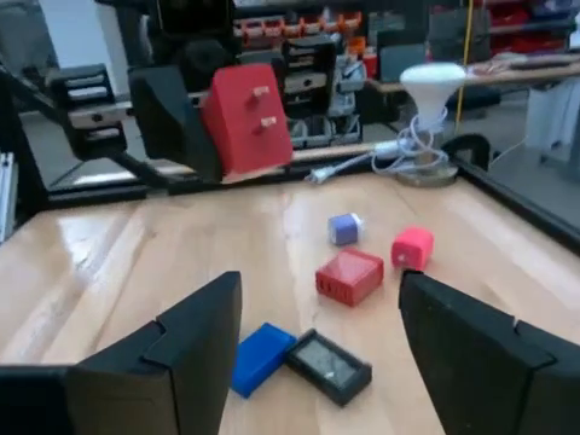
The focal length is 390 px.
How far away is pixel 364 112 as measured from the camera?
7.897 ft

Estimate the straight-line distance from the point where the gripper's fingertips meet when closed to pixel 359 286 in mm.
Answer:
269

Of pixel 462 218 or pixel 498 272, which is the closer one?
pixel 498 272

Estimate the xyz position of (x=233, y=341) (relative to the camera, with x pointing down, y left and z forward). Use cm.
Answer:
(2.9, 1.3, 9.2)

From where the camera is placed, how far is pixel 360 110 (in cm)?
239.9

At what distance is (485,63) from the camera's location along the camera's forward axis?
251.0cm

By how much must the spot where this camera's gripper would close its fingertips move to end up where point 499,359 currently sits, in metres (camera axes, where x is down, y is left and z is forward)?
(0.004, -0.026, -0.045)

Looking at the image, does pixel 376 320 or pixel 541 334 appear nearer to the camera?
pixel 541 334

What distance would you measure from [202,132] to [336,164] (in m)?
0.528

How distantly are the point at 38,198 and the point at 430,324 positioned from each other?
741mm

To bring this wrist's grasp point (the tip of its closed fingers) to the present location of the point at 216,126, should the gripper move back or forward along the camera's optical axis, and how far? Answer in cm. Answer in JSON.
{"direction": "forward", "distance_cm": 7.1}

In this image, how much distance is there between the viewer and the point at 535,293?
0.366 metres

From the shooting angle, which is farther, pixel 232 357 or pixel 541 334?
pixel 232 357

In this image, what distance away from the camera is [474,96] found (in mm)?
2935

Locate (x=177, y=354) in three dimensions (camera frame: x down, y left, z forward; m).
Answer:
(0.021, 0.018, 0.060)

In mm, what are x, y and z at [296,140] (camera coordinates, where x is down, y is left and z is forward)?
(-452, -38, 2305)

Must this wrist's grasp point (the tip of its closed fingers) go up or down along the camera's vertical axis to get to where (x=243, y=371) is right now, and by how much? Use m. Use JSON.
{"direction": "down", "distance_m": 0.096}

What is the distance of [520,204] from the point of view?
0.506 m

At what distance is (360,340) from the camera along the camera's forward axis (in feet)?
1.090

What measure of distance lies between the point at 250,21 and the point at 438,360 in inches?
90.03

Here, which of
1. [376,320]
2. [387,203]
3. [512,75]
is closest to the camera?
[376,320]

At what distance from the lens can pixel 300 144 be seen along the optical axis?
230.1 cm

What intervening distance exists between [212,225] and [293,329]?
0.834 feet

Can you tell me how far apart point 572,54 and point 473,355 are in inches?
120.11

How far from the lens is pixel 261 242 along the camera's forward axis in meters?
0.504

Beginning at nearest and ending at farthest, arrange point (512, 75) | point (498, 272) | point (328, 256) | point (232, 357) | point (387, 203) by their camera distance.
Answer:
point (232, 357) → point (498, 272) → point (328, 256) → point (387, 203) → point (512, 75)

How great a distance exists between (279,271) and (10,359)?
269mm
